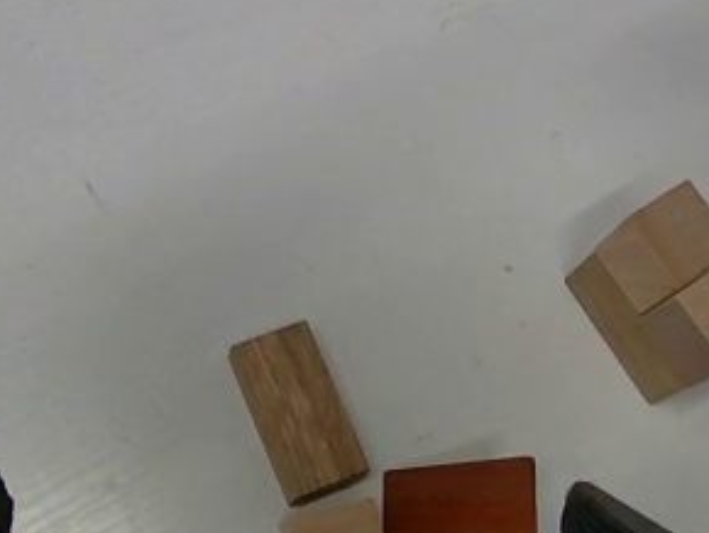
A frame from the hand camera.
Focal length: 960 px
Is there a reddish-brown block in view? yep
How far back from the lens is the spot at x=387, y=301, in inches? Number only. 14.4
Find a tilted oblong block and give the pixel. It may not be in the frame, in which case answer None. x=299, y=411
